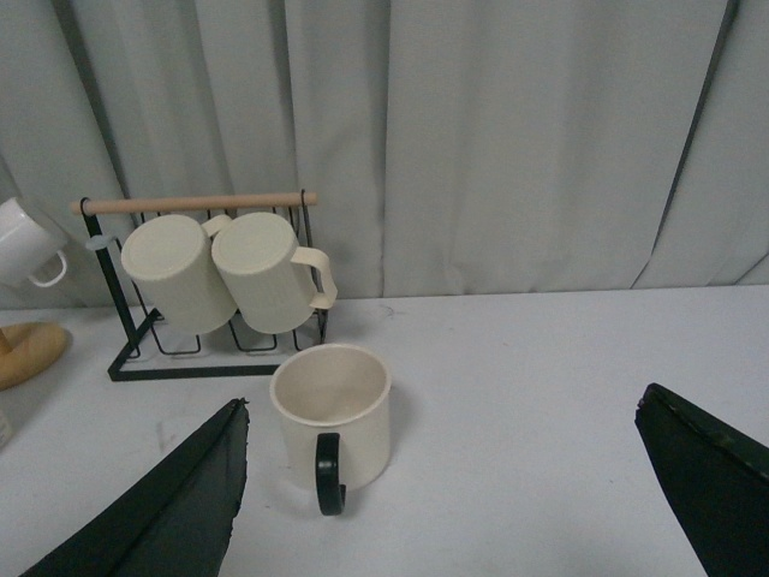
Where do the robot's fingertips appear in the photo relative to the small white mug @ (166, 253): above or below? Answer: below
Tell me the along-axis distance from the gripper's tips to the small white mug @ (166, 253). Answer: 29.9 cm
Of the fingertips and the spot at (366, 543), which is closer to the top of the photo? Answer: the fingertips
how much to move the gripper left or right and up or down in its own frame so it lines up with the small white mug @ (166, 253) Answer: 19.9 cm left; 10.6 cm down
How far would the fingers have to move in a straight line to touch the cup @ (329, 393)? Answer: 35.0 cm
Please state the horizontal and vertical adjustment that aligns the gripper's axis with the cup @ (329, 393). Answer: 5.9 cm left; 22.8 cm down
